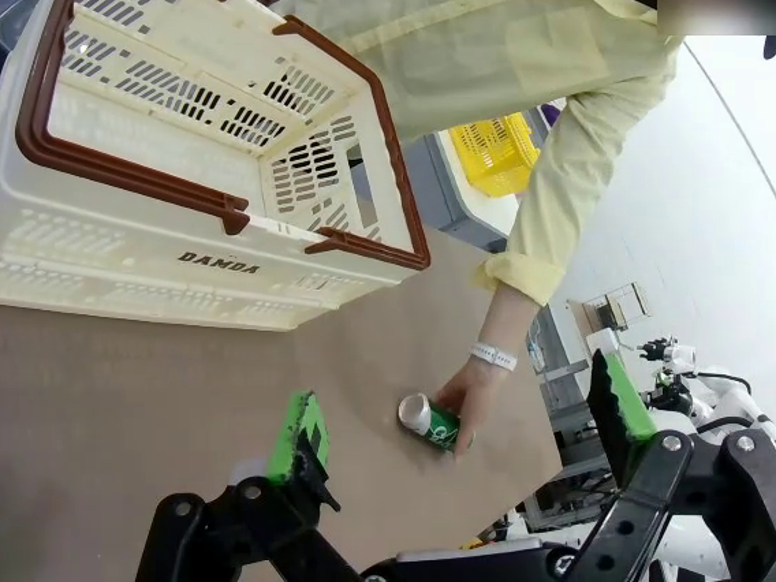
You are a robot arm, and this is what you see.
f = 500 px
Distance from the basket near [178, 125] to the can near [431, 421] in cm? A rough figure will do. 51 cm
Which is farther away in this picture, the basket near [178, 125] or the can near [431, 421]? the can
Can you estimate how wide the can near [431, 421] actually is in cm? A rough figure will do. 5 cm
